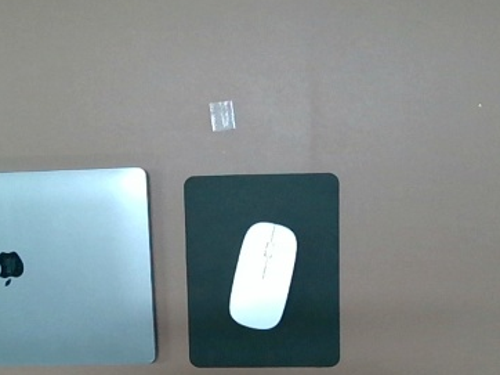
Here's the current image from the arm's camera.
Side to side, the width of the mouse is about 5.9 centimetres.
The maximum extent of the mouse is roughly 11.2 centimetres.
